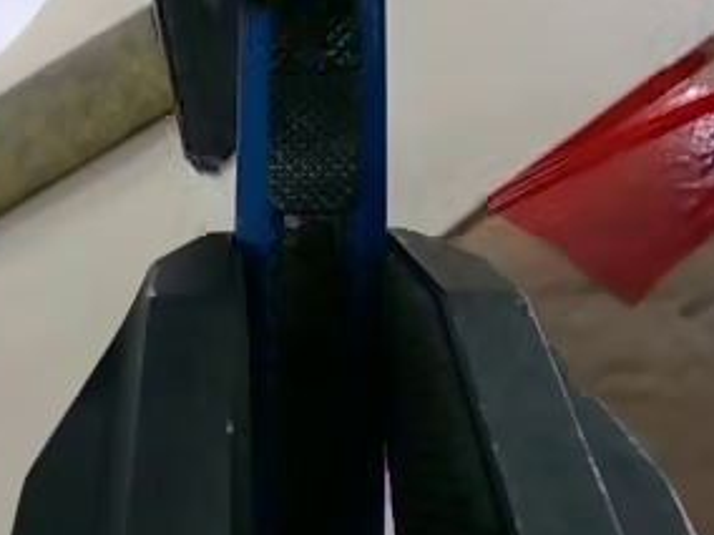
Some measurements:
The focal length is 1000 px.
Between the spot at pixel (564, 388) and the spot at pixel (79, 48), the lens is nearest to the spot at pixel (564, 388).
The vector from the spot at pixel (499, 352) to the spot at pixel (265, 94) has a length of 34 millimetres.
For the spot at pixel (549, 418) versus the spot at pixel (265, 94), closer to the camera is the spot at pixel (549, 418).
